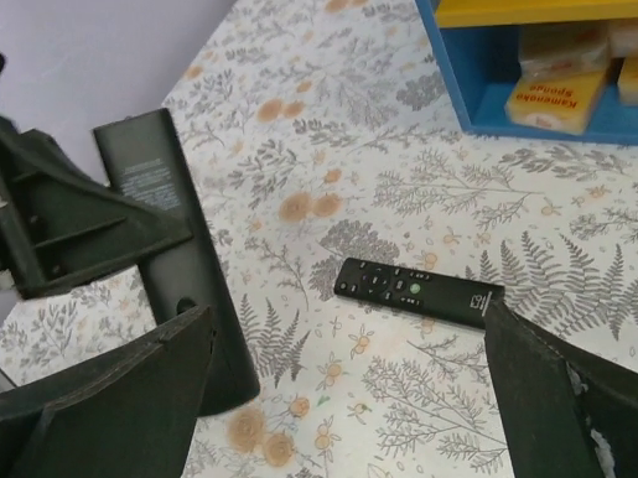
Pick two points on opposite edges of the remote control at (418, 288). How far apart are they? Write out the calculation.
Actual span ≈ 3.7 cm
Edges: (413, 313), (422, 271)
Span in pixels = √((422 − 413)² + (313 − 271)²) = 43 px
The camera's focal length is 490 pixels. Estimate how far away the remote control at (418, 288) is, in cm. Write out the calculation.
Distance = focal length × actual span ÷ span in pixels = 490 × 3.7 ÷ 43 = 42.2 cm
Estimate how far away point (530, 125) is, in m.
0.439
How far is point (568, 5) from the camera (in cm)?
32.5
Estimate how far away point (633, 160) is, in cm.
40.5
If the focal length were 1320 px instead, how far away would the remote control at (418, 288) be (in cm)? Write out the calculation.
Distance = focal length × actual span ÷ span in pixels = 1320 × 3.7 ÷ 43 = 113.6 cm
